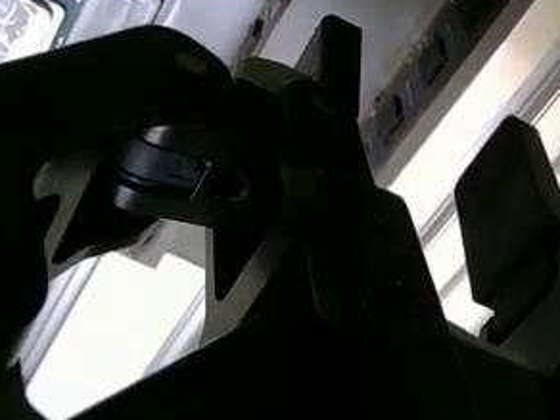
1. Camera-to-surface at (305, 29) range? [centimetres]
17.6 cm
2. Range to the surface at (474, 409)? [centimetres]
7.1 cm
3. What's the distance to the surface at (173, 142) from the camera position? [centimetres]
10.0 cm
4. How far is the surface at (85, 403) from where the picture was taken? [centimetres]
27.0 cm
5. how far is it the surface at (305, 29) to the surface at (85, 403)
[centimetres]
15.8 cm
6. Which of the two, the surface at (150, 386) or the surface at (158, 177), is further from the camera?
the surface at (158, 177)
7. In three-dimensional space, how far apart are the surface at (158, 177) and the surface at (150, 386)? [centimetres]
3.6 cm
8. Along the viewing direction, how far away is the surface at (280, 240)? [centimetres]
9.5 cm
